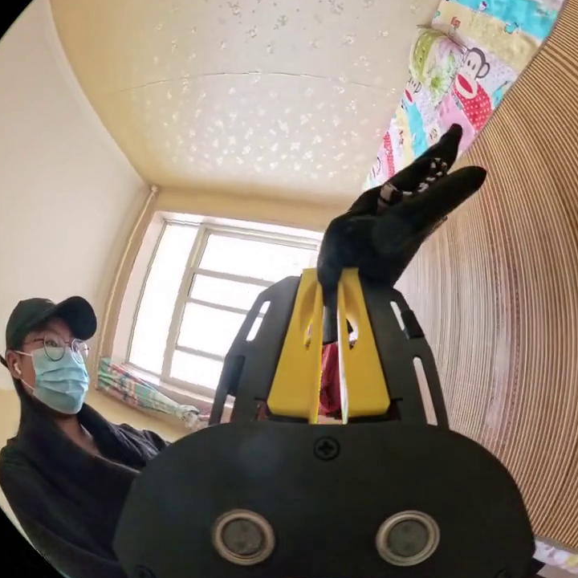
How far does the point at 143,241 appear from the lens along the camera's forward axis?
2057 mm

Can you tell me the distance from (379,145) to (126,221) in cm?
246.6

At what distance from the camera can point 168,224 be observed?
7.600 feet

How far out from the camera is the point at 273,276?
208.0 cm

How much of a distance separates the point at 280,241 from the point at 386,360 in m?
2.107

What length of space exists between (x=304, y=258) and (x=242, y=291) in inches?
25.87

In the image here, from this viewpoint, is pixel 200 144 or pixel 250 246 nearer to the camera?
pixel 200 144

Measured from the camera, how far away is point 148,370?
203.2 centimetres

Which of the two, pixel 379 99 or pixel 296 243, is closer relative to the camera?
pixel 379 99

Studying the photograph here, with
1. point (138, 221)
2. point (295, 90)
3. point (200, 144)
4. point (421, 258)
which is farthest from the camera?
point (138, 221)

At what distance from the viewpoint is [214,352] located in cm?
199.8

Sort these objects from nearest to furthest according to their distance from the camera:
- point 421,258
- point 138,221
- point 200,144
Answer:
point 421,258 < point 200,144 < point 138,221

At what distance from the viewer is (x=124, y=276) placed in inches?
77.80

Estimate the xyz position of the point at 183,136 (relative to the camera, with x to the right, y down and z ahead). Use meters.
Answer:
(-0.854, -1.123, 1.390)

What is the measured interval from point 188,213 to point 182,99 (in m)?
1.140

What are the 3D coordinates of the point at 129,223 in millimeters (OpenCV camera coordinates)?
(-1737, -654, 2047)

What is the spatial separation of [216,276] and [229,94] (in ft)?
5.061

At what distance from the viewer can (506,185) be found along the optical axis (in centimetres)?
26.4

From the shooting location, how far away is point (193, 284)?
2144 millimetres

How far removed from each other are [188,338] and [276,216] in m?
1.416

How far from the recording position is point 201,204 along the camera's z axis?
6.781 feet

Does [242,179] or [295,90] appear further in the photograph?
[242,179]

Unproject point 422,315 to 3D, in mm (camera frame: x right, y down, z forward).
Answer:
(395, 86, 587)
